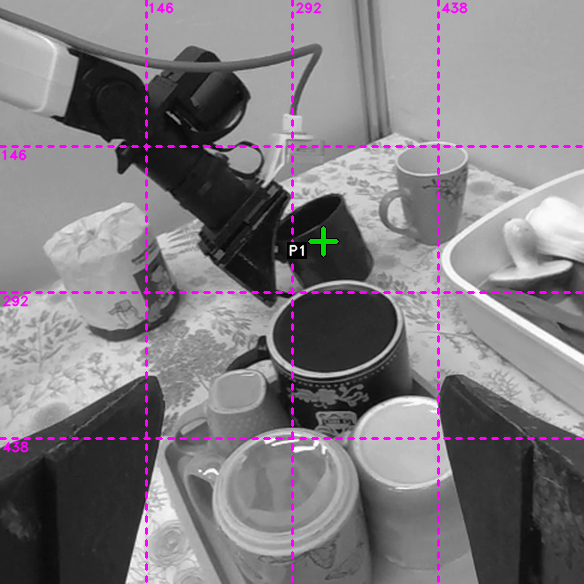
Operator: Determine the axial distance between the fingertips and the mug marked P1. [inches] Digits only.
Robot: 13.2
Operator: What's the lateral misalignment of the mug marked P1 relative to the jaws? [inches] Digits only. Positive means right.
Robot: 0.8
